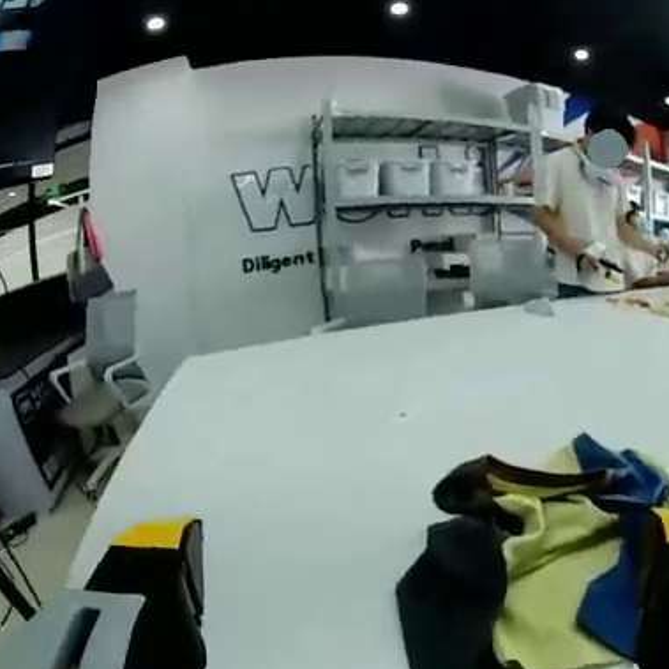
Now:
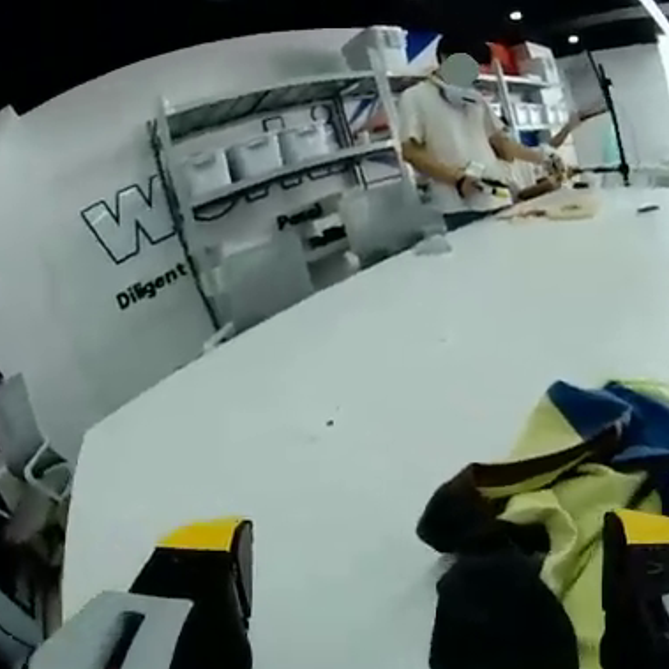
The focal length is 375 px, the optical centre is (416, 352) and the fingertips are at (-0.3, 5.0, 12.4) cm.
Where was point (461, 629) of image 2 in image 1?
[434, 565]
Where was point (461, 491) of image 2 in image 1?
[475, 473]
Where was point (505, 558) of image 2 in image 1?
[486, 526]
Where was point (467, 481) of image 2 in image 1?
[482, 466]
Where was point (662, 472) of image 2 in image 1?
[629, 516]
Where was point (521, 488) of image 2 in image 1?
[520, 489]
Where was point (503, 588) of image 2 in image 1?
[479, 544]
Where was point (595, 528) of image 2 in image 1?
[561, 540]
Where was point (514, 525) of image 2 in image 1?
[501, 509]
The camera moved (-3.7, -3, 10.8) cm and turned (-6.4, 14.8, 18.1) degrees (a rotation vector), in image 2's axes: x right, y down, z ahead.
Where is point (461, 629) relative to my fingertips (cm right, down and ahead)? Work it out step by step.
Match in image 1: (434, 565)
Lens distortion: too large to triangulate
Depth by eye ≈ 19.0 cm
Right of the camera ≈ 2.8 cm
Down from the camera ≈ 17.6 cm
From the fingertips = (right, down, depth) - fingertips = (2.8, 17.6, 19.0) - (-0.3, 5.0, 12.4) = (3.1, 12.6, 6.6) cm
Between the fingers? no
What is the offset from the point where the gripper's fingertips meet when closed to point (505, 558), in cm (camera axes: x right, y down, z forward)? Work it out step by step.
Match in image 1: (486, 526)
Lens distortion: too large to triangulate
Depth by eye ≈ 20.6 cm
Right of the camera ≈ 5.6 cm
Down from the camera ≈ 13.0 cm
From the fingertips = (right, down, depth) - fingertips = (5.6, 13.0, 20.6) - (-0.3, 5.0, 12.4) = (5.9, 8.0, 8.2) cm
Between the fingers? no
